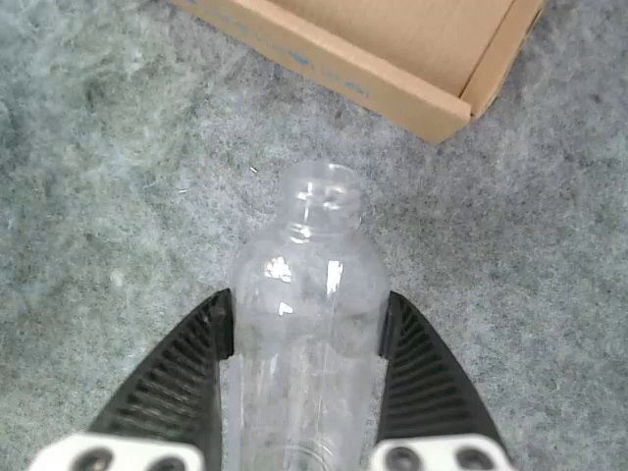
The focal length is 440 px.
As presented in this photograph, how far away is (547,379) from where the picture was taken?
19.3 cm

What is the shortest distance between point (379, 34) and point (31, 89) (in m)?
0.160

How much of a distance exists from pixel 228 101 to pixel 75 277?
0.348 ft

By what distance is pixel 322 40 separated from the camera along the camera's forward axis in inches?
5.52

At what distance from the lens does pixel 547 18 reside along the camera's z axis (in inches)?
7.54

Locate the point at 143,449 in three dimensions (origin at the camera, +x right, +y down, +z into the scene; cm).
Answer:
(-3.0, 3.5, 7.4)

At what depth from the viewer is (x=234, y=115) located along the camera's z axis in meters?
0.198

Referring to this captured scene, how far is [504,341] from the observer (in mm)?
193

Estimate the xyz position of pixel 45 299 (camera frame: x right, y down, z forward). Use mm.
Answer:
(-127, 29, 204)

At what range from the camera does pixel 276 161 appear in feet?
0.647

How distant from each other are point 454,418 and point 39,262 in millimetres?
196

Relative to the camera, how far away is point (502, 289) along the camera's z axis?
193 millimetres

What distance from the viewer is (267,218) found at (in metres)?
0.198

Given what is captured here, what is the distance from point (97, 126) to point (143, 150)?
0.95 inches

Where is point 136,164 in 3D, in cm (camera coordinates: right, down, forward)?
(-8.4, -3.3, 20.1)

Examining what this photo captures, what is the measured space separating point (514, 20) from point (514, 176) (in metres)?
0.063

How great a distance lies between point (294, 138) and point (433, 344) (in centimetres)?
11.9

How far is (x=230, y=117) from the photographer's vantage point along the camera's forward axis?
0.650ft

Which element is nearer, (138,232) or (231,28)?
(231,28)
